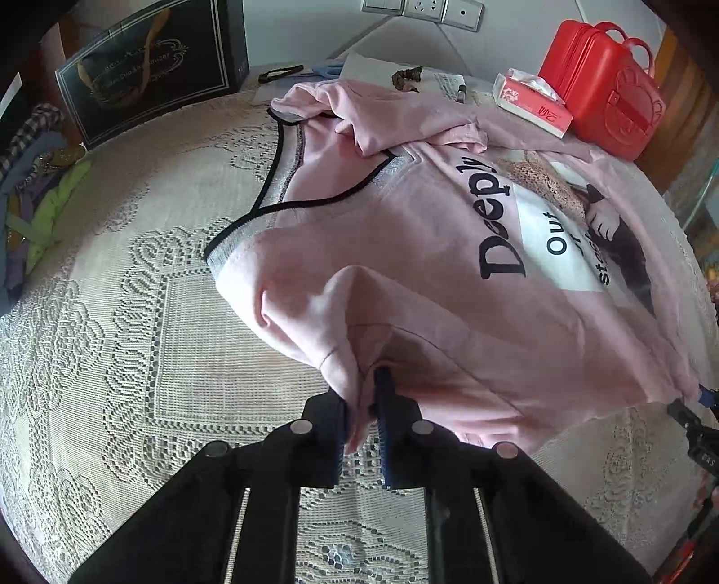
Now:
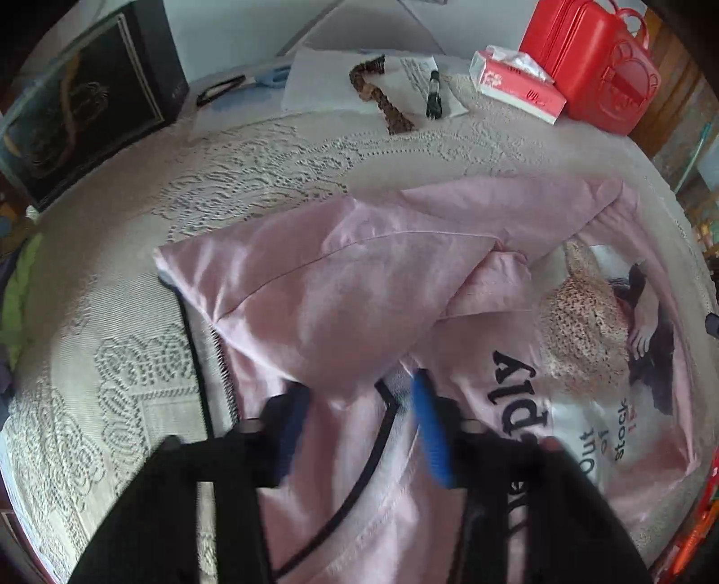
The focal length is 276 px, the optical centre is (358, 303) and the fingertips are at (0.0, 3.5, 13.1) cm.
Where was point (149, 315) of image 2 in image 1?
[201, 212]
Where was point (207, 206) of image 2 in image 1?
[268, 146]
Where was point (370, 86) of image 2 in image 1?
[409, 86]
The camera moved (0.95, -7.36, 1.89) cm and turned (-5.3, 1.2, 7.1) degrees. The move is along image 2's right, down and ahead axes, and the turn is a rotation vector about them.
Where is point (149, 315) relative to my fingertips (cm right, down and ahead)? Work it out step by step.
Match in image 1: (201, 212)
Lens distortion: too large to triangulate
Depth by eye ≈ 14.1 cm
Right of the camera ≈ -13.6 cm
Down from the camera ≈ 0.8 cm
Offset = (right, down, depth) − fingertips = (-13.6, 0.8, 14.1) − (0.0, 3.5, 13.1) = (-13.6, -2.7, 1.0) cm
Between the fingers? no
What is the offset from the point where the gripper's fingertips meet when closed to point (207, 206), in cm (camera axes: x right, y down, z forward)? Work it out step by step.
Match in image 1: (268, 146)
Lens distortion: too large to triangulate
Depth by eye ≈ 16.8 cm
Right of the camera ≈ -10.9 cm
Down from the camera ≈ -6.9 cm
Offset = (right, down, depth) − fingertips = (-10.9, -6.9, 16.8) − (0.0, 3.5, 13.1) = (-10.9, -10.4, 3.7) cm
Between the fingers? no
